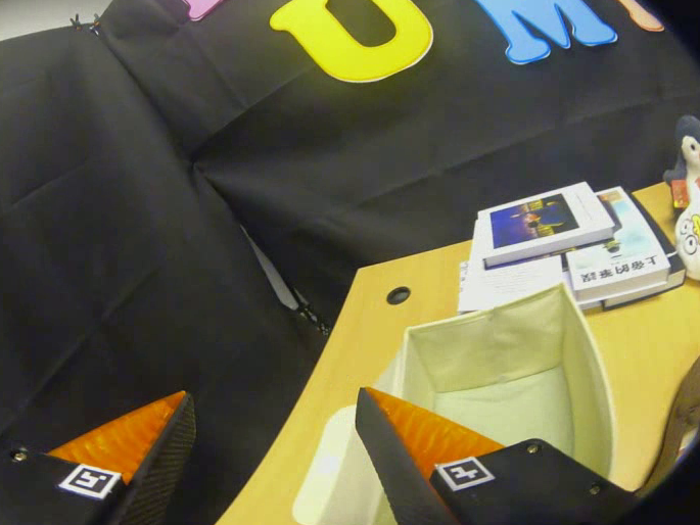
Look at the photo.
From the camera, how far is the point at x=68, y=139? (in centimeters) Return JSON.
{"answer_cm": 49.3}
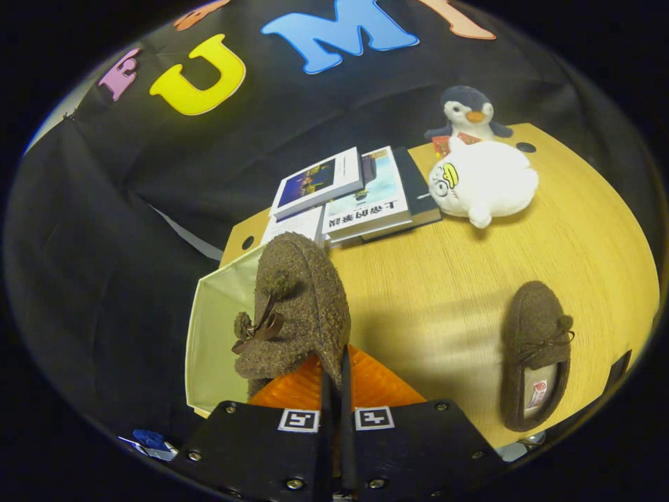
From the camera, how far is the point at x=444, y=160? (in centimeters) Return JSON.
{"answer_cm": 34.4}
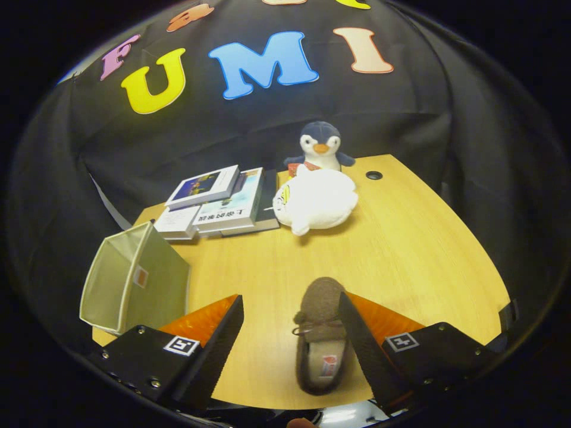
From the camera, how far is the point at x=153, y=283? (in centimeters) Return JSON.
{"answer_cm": 28.4}
